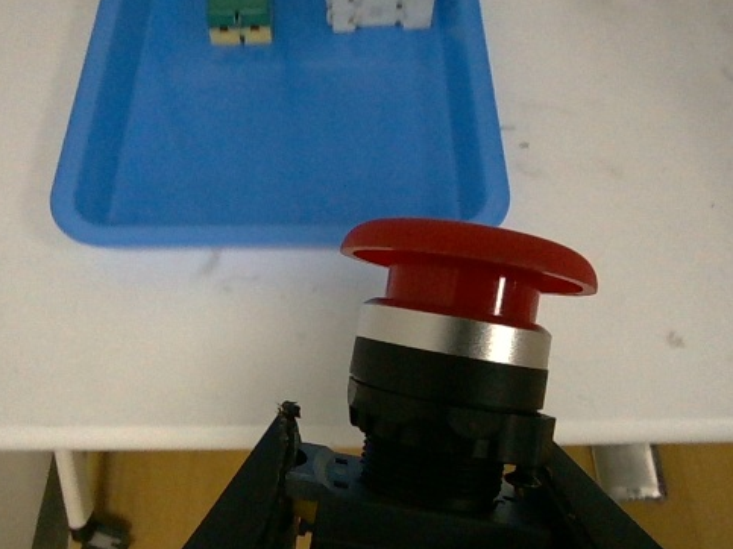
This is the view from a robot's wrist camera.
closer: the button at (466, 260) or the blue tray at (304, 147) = button
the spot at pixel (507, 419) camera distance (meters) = 0.08
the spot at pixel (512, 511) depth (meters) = 0.08
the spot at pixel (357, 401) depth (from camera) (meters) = 0.08
